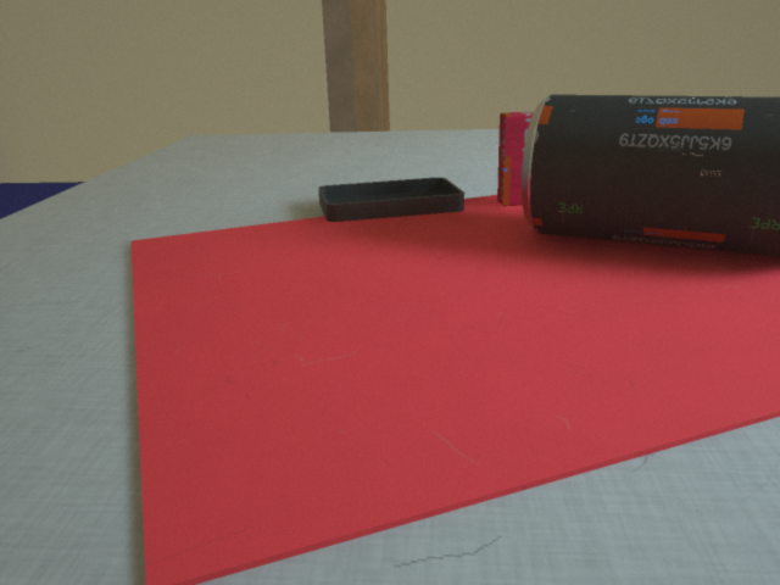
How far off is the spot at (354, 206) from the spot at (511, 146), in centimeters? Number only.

9.4

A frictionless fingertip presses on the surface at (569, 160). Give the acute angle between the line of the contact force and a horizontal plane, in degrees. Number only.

16

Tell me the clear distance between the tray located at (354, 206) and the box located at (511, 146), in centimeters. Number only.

2.2

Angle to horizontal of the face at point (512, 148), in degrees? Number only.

90

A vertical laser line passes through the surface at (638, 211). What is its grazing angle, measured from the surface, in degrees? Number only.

20

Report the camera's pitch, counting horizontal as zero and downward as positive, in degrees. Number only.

22

